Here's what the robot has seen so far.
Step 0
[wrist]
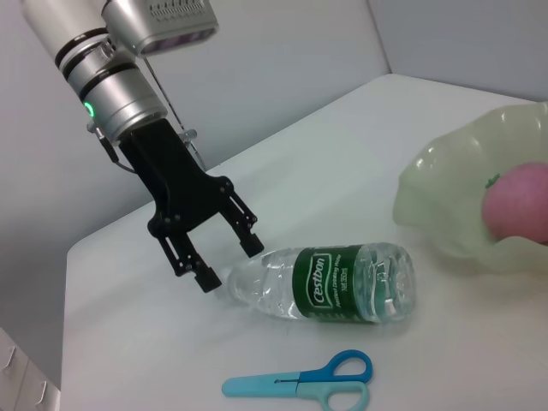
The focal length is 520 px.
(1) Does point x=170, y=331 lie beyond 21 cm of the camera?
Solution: yep
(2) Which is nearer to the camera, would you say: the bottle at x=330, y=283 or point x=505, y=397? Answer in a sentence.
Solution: Point x=505, y=397 is in front.
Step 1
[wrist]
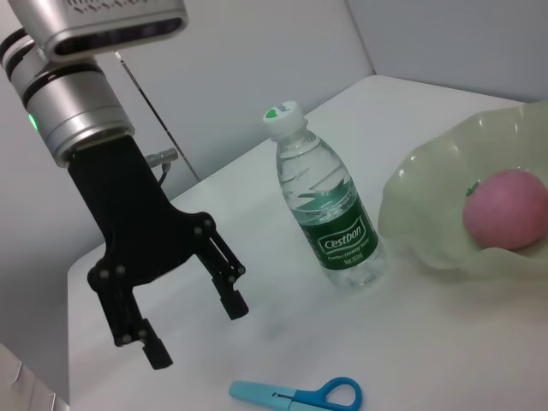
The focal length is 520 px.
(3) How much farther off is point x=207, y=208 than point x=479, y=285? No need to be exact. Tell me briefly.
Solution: Roughly 35 cm.
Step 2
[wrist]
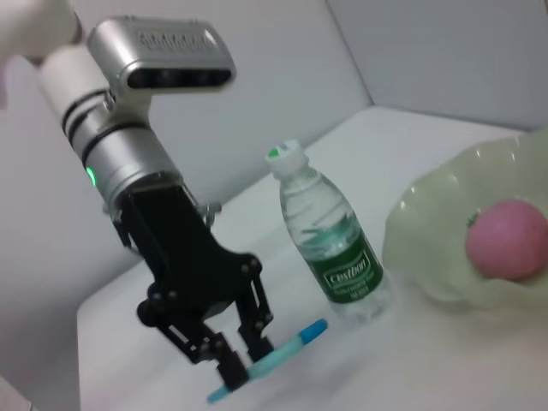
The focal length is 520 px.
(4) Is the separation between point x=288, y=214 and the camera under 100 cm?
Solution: yep
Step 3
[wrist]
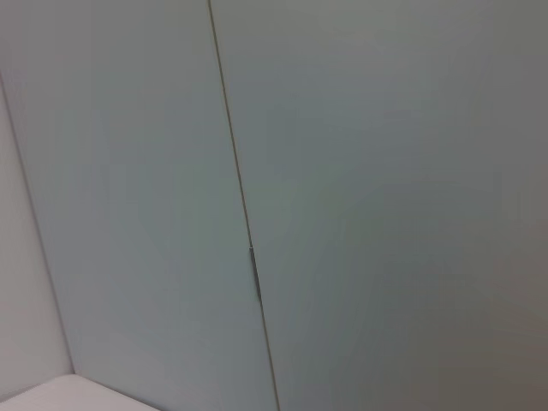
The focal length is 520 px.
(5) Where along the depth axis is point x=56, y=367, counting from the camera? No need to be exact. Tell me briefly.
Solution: Maybe 75 cm.
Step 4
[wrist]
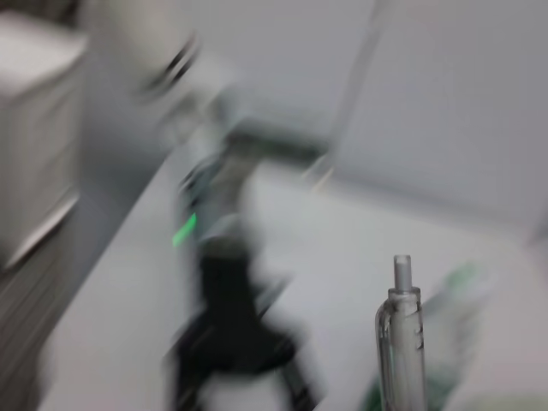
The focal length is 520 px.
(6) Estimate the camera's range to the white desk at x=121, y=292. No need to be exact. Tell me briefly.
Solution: 55 cm from the camera.
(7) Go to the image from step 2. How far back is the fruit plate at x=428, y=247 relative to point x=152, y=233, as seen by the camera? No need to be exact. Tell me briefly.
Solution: Looks like 14 cm.
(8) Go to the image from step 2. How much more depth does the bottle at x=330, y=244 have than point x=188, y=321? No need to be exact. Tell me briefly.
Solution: Roughly 9 cm farther from the camera.
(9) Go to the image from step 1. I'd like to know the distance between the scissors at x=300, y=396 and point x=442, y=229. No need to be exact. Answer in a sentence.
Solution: The distance is about 20 cm.
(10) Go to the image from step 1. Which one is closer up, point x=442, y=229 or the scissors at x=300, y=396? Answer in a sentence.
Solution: The scissors at x=300, y=396 are closer to the camera.
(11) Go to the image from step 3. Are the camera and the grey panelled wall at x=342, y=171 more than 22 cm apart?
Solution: yep
